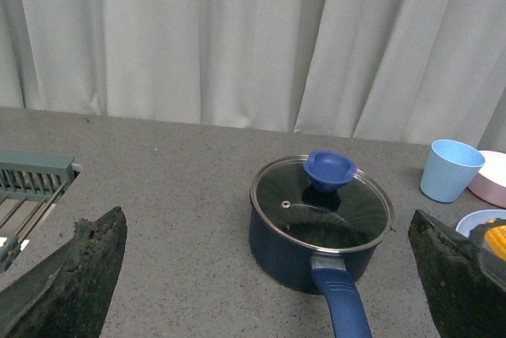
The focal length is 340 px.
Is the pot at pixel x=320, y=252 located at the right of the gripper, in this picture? yes
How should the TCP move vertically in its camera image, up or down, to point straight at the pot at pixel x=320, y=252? down
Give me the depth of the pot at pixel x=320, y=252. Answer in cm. 34.0 cm
